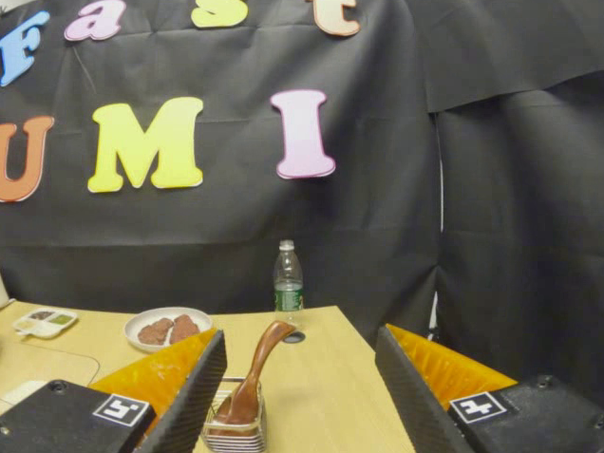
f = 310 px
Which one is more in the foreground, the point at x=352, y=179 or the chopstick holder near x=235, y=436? The chopstick holder near x=235, y=436, it seems.
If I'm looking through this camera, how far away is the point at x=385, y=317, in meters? I'd say 0.958 m.
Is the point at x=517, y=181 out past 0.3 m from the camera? yes
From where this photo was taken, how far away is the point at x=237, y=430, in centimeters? Around 24.9 cm.
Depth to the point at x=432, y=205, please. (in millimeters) The depth is 918 mm.
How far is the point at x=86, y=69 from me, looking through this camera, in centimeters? The point at x=86, y=69 sits about 65.9 cm away.
